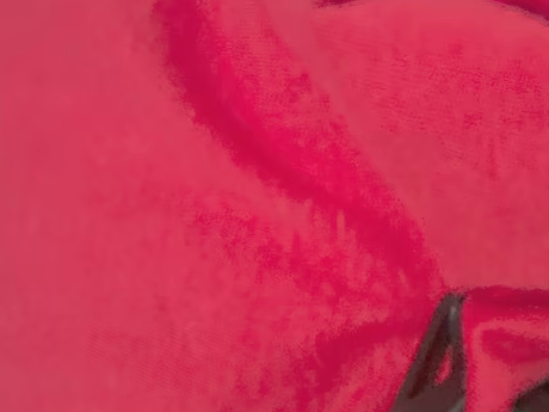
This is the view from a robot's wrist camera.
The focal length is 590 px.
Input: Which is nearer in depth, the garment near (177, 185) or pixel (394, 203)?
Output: Pixel (394, 203).
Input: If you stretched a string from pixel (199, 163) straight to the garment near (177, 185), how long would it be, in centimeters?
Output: 0.7 cm.
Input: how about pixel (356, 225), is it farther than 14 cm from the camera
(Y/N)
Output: N.
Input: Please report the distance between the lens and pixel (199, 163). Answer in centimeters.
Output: 12.0 cm.
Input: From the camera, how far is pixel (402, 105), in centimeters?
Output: 9.0 cm.
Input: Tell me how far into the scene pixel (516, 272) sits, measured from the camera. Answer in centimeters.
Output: 8.3 cm.
